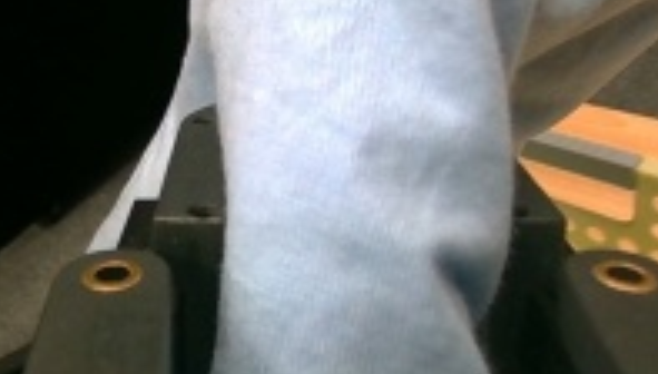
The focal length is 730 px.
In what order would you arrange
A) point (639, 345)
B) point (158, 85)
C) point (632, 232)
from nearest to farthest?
point (639, 345), point (632, 232), point (158, 85)

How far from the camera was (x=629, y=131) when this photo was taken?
1.525 ft

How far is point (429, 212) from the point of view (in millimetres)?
73

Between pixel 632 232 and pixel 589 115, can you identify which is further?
pixel 589 115

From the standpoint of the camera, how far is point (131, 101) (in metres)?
1.557

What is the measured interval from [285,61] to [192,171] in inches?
0.93

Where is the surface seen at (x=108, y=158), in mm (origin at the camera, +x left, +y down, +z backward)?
(489, -62, -1574)

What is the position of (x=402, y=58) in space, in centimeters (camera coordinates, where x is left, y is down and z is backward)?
(-0.7, -1.3, -7.3)

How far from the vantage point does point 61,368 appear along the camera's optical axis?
2.41 inches

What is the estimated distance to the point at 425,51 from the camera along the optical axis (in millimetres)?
73

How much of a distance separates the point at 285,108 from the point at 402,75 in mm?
12

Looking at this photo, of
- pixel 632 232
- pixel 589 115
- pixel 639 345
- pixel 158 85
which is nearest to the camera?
pixel 639 345

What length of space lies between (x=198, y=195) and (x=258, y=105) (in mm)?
16

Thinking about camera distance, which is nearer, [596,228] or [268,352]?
[268,352]

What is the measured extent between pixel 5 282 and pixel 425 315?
155.0cm

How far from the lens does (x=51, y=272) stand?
1.445 m

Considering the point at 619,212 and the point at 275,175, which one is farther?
the point at 619,212

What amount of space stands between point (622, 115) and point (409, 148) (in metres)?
0.442

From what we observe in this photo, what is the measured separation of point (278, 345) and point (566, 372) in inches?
1.12

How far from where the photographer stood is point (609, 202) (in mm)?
356

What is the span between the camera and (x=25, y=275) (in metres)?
1.452

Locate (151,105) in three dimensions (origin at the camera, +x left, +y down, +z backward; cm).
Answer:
(40.3, -18.6, -161.5)

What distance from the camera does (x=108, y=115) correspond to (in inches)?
59.96
